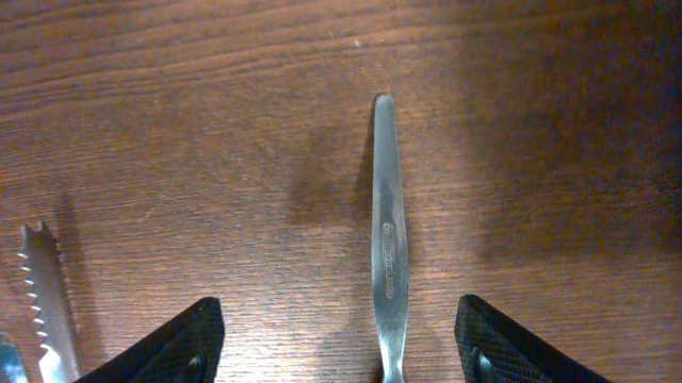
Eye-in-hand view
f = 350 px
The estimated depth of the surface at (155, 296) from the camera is 13.5 centimetres.
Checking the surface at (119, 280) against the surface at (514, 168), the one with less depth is the surface at (514, 168).
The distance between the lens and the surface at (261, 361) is 13.1 centimetres.
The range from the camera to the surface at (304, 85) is 11.6 centimetres.
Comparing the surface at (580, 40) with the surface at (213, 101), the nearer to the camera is the surface at (580, 40).
